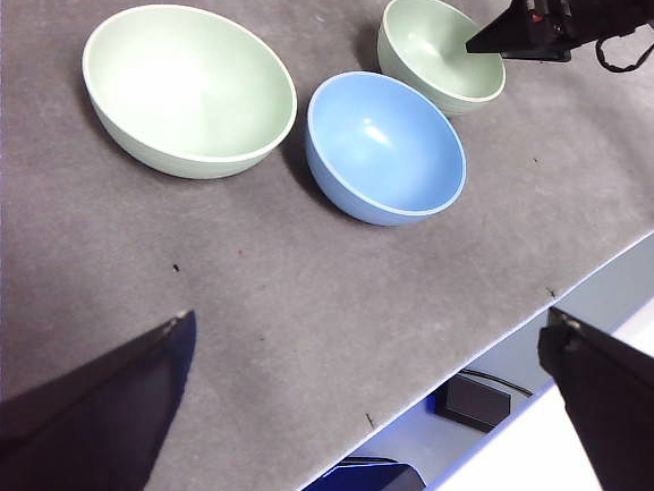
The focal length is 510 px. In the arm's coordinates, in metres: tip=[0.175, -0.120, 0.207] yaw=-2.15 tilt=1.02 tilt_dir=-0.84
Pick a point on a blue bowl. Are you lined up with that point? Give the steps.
Blue bowl: at (387, 159)
Where the gripper would land if lowered straight down: (227, 465)
Offset right in the picture ~ 0.098 m
Offset up in the picture ~ 0.254 m
Picture right, in the arm's axes = (cos(yaw), sin(yaw)) = (cos(-2.15), sin(-2.15)) = (-0.547, -0.837)
Picture up, in the arm's axes = (-sin(yaw), cos(yaw)) = (0.837, -0.547)
Move = offset right * picture right + offset up * picture up = 0.098 * (-0.547, -0.837) + 0.254 * (0.837, -0.547) = (0.159, -0.221) m
New position = tip + move = (0.175, -0.120) + (0.159, -0.221) = (0.334, -0.341) m
Distance to move = sqrt(0.159**2 + (-0.221)**2) = 0.272 m
Lined up (within 0.02 m)? 0.272 >= 0.02, so no
